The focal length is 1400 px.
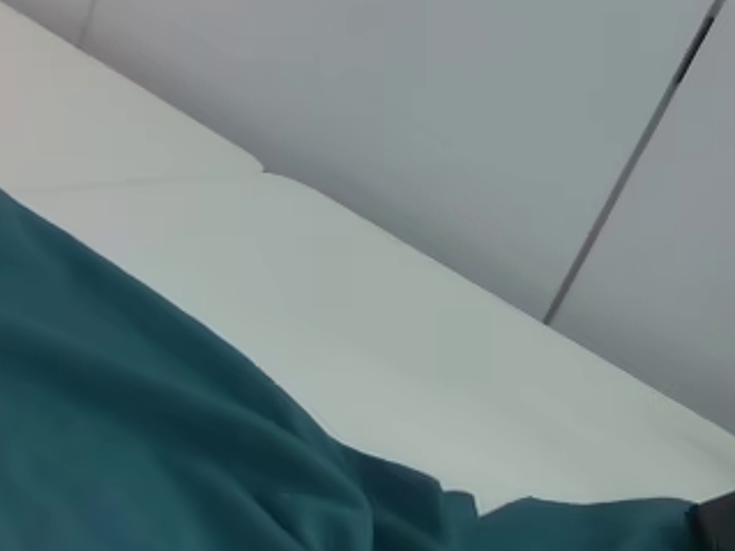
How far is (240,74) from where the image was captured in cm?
96.1

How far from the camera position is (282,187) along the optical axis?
88.7 cm

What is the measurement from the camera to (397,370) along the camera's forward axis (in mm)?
674

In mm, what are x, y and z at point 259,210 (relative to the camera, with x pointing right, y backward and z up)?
(-63, -817, 37)

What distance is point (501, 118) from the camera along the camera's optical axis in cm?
89.0

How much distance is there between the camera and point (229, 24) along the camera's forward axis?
0.959m

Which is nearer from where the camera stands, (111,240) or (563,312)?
(111,240)

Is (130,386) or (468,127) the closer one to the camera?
(130,386)

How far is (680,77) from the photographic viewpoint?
843 mm

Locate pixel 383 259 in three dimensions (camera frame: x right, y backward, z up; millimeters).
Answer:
(10, -838, 10)

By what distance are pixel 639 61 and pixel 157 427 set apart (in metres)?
0.466

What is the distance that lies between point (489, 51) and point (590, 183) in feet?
0.342

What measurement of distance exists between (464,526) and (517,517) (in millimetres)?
43

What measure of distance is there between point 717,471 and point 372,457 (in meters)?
0.290

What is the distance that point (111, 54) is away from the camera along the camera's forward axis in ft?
3.281

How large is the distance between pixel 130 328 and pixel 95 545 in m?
0.167

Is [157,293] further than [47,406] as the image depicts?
Yes

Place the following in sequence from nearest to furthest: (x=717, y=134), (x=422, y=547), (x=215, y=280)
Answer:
(x=422, y=547)
(x=215, y=280)
(x=717, y=134)

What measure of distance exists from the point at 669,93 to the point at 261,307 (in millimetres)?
314

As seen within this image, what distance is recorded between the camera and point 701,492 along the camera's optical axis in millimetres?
701

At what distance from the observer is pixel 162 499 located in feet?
1.494

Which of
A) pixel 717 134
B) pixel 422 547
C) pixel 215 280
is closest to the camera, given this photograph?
pixel 422 547

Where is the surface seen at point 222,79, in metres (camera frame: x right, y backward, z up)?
(-0.099, -0.967, 0.133)
